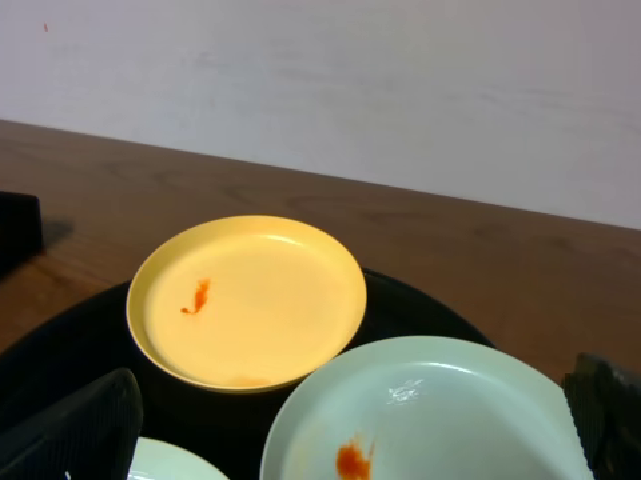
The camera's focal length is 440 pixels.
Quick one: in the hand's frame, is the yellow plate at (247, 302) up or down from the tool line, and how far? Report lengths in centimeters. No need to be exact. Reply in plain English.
The TCP, moving up or down in the tool frame to center on the yellow plate at (247, 302), needs to go 12 cm down.

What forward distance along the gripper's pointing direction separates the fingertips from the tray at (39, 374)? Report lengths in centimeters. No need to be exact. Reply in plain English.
The forward distance from the fingertips along the gripper's axis to the tray at (39, 374) is 15 cm.

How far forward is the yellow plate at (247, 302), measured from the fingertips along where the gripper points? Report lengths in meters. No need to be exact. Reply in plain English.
The gripper's remaining advance to be level with the yellow plate at (247, 302) is 0.23 m.

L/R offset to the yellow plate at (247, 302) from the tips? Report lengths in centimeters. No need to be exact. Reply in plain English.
Relative to the jaws, the side-to-side position of the yellow plate at (247, 302) is 8 cm to the left.

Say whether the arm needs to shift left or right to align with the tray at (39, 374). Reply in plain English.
For alignment with the tray at (39, 374), the direction of travel is left.

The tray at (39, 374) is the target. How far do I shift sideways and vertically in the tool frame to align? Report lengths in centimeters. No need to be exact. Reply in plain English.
The sideways and vertical offset from the gripper's axis to the tray at (39, 374) is 21 cm to the left and 13 cm down.

